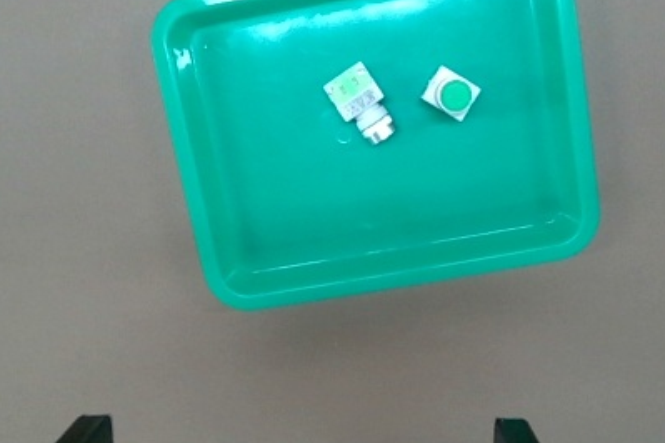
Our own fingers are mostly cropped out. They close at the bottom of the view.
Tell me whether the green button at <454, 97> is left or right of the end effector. Pretty sure it's right.
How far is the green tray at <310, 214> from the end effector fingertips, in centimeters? Around 40.0cm to the green tray at <310, 214>.
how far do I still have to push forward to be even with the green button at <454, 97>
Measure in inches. Roughly 14.4in.
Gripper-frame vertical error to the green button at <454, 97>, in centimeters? It's 10.4cm up.
